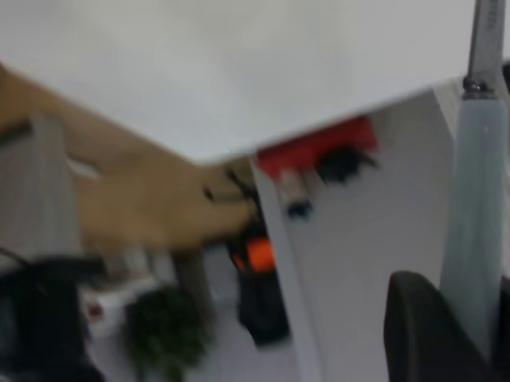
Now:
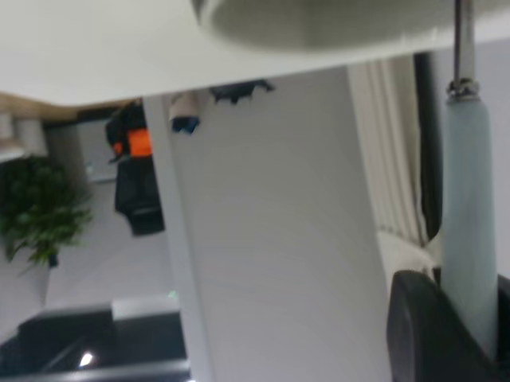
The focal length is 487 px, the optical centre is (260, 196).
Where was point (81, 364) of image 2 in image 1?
out of view
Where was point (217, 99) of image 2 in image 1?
[325, 181]
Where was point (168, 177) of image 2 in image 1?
[288, 265]
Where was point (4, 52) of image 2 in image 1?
[154, 84]
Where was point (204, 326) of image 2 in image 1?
out of view
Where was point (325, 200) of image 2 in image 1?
hidden
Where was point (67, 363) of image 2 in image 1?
out of view
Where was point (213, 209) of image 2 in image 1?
[334, 292]
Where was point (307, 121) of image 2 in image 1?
[416, 191]
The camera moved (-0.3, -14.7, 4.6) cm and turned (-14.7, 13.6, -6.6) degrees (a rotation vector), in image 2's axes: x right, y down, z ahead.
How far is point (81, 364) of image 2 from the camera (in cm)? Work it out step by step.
Match in image 1: out of view, so can't triangulate
Depth by eye: about 500.9 cm
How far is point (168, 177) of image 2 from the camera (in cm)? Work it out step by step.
Match in image 1: (288, 265)
Lens distortion: small
Corrected for the turn = (288, 265) rotated by (14.7, -13.6, 6.6) degrees = (170, 135)
Disparity in y = 135 - 177 = -42 px
Pixels from centre = 135 - 196 = -61 px
Depth = (focal length * move down - pixels from centre * move ahead) / disparity = (487 * (-14.7) - (-61) * 4.6) / (-42) = (-7158.9 - (-280.6)) / (-42) = -6878.3 / (-42) = 163.8 cm
